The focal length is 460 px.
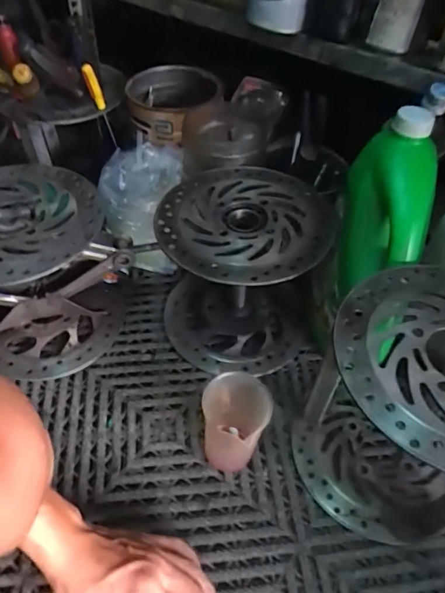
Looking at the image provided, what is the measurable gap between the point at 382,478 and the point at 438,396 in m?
0.220

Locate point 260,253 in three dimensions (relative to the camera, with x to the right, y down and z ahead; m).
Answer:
(0.044, -0.050, 0.519)

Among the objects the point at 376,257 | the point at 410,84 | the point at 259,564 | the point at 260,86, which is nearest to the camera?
the point at 259,564

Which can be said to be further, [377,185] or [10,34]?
[10,34]

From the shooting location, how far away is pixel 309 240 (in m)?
0.532

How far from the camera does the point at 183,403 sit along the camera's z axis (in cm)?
60.7

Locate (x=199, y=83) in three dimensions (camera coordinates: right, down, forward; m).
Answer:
(-0.040, -0.372, 0.794)

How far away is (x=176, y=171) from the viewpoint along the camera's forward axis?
0.700m

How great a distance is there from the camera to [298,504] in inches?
20.89

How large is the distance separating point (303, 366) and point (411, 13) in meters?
0.494

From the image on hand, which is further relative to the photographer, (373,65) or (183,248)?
(373,65)

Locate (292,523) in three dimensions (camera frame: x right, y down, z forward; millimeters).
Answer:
(80, 258, 518)

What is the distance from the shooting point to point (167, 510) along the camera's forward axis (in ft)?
1.704

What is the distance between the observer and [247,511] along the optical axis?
1.715 feet

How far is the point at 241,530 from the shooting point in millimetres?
509

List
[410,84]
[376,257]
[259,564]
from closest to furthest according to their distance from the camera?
[259,564] → [376,257] → [410,84]

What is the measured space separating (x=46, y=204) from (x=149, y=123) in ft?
0.770

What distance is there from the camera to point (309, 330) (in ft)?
2.191

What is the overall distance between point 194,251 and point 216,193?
100 mm

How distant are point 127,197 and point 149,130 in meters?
0.129

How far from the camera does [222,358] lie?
2.164 feet

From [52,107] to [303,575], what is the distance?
0.738 m
